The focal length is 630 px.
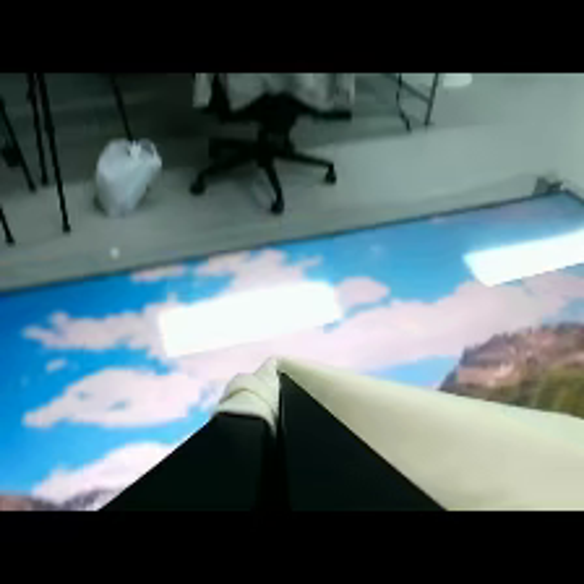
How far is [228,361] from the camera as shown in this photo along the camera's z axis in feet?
3.124

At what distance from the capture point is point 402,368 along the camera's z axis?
37.41 inches

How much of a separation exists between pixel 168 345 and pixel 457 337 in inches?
18.08

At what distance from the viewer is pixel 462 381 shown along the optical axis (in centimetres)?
93.2

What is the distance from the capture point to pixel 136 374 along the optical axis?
928 millimetres

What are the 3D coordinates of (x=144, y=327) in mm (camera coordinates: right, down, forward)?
(-204, 40, 1002)

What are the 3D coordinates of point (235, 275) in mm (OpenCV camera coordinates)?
(-64, -48, 1105)

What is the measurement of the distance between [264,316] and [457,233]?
44.9 centimetres

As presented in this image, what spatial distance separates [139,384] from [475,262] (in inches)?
25.47

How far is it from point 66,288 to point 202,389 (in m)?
0.331

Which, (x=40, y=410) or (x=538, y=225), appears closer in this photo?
(x=40, y=410)

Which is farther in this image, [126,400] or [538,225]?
[538,225]

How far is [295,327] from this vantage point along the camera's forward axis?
1012mm

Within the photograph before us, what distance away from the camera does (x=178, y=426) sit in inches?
33.87

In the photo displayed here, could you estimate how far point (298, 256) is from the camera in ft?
3.765

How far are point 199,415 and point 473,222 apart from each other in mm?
701

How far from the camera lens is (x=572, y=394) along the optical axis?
915mm

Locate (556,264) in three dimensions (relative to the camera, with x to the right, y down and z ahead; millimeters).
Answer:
(524, -69, 1153)

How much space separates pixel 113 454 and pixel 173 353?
0.633 ft

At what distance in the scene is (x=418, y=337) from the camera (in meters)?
1.001
